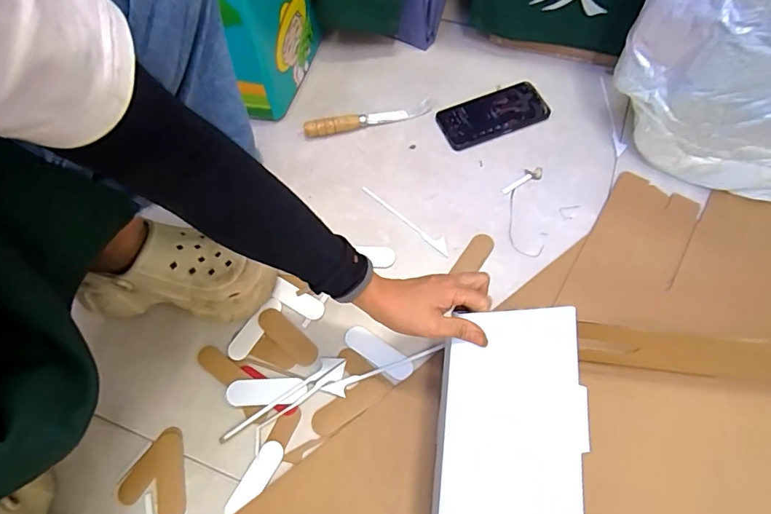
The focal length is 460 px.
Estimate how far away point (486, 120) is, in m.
0.695
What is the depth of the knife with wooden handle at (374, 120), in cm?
70.8
